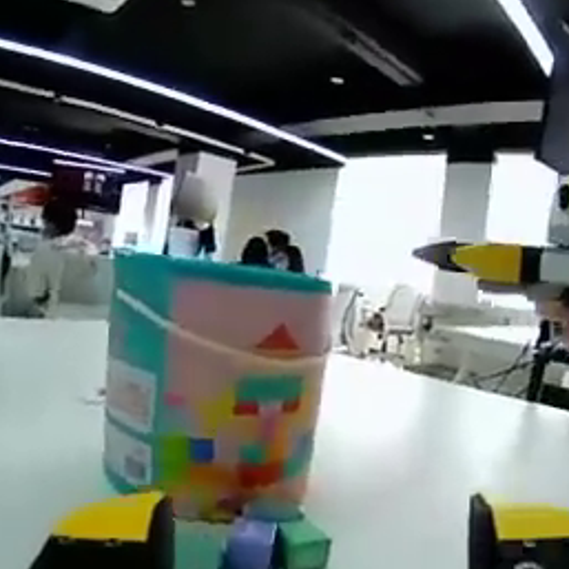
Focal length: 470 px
teleop here, will the round toy bucket at pixel (218, 346) fit between the pads at 9.3 inches open? True or false?

True

how far between the round toy bucket at pixel (218, 346) and the green block at pixel (306, 543)

5.8 inches

